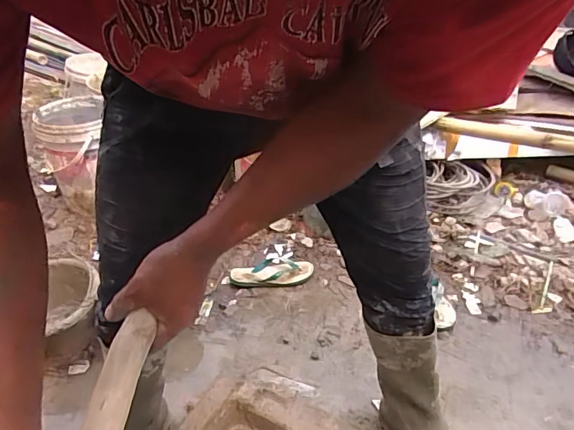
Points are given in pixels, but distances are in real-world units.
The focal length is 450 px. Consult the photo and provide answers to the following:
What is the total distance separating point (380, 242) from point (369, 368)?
0.606 metres

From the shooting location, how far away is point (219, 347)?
1205 mm

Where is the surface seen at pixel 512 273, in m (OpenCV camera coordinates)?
(0.725, 0.188, 1.452)

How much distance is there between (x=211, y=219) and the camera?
473mm

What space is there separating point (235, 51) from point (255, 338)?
96.7 cm

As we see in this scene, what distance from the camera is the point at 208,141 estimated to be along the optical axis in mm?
623

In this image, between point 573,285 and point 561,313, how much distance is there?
0.141 metres

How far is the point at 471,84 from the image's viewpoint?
0.360m

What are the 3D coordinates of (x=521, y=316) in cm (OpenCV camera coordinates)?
(68.6, 29.7, 132.1)

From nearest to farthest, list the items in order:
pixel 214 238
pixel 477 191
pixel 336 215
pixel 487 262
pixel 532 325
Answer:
1. pixel 214 238
2. pixel 336 215
3. pixel 532 325
4. pixel 487 262
5. pixel 477 191

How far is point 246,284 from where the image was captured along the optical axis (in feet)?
4.599

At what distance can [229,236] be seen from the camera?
469mm

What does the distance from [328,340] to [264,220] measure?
0.829 meters

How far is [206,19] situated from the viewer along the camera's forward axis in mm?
333

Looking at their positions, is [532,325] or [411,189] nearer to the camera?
[411,189]

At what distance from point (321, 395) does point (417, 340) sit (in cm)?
37.7

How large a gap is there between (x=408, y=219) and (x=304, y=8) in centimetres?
42.5

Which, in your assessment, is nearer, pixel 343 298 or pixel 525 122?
pixel 343 298

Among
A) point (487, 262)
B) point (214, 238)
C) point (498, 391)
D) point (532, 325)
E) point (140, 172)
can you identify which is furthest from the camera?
point (487, 262)

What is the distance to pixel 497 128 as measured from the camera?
1.880 meters

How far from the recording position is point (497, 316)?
1324mm

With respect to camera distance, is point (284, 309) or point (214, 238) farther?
point (284, 309)

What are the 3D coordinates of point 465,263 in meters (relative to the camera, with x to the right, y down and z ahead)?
(0.589, 0.160, 1.493)
